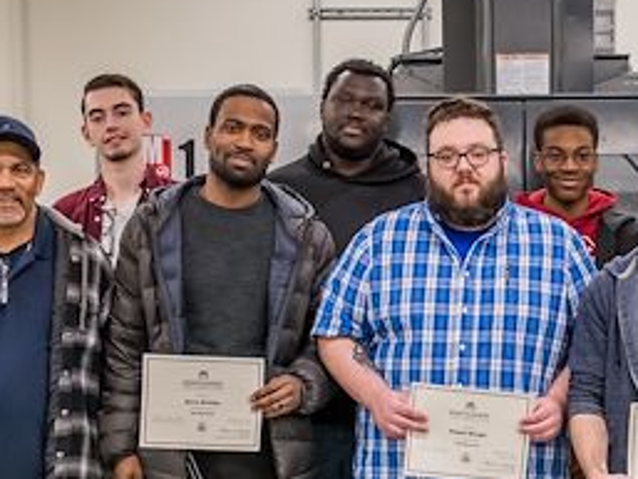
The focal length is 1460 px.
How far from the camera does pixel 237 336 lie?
334 centimetres

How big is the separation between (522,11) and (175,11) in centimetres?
322

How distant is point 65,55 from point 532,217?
498 centimetres

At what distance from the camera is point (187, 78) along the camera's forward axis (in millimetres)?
7792

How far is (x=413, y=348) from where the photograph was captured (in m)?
3.15

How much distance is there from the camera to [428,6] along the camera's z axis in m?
7.54

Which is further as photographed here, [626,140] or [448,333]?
[626,140]

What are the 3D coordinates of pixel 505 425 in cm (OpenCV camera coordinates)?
(39, 39, 303)

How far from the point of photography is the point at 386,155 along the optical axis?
381 centimetres

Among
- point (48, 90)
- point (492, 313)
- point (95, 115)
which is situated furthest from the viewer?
point (48, 90)

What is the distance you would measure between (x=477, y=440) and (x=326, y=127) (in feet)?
3.47

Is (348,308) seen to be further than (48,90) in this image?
No

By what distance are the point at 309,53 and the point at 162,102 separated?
2637 mm

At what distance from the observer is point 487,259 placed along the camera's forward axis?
10.3ft

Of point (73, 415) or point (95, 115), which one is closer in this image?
point (73, 415)

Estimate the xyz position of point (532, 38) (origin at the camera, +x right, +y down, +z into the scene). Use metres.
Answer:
(0.71, -0.67, 4.90)

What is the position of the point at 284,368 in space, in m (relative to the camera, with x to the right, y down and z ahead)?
(-0.08, 0.29, 3.34)

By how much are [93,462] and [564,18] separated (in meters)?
2.46

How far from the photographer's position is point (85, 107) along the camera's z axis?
13.6ft

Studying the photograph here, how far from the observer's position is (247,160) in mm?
3380

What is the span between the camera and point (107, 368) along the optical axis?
11.2ft

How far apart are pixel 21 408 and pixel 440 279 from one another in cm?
94

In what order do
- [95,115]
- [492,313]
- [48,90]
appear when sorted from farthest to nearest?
1. [48,90]
2. [95,115]
3. [492,313]
